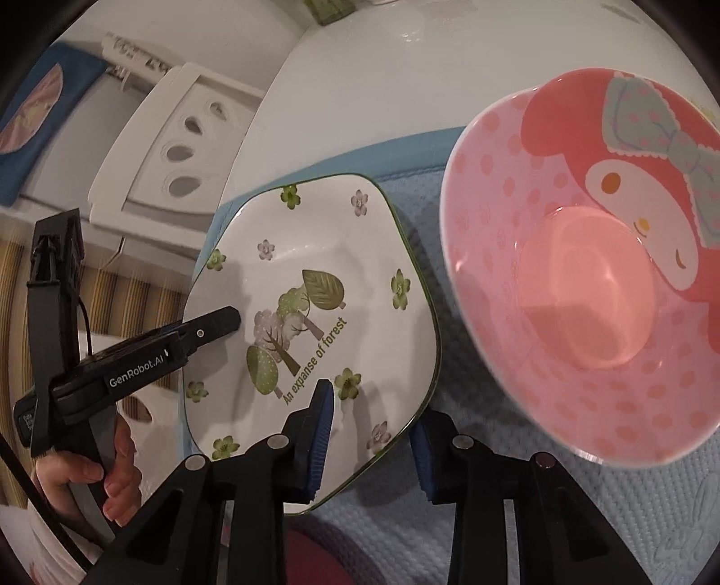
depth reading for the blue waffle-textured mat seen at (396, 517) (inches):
5.0
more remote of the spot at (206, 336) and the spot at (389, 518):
spot at (206, 336)
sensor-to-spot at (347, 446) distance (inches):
5.1
